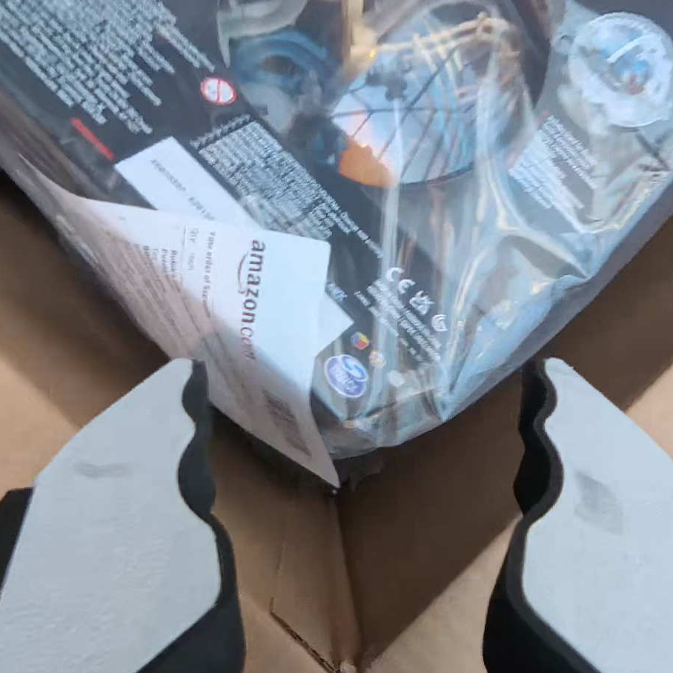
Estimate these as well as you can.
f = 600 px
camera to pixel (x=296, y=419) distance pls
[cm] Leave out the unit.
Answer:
17.8
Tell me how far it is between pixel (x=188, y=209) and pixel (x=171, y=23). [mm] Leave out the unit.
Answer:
69
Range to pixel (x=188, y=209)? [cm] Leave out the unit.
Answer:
18.6
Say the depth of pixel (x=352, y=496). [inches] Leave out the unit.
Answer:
13.6
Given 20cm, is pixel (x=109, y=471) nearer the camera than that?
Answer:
Yes.
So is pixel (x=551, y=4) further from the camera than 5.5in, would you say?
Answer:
Yes.
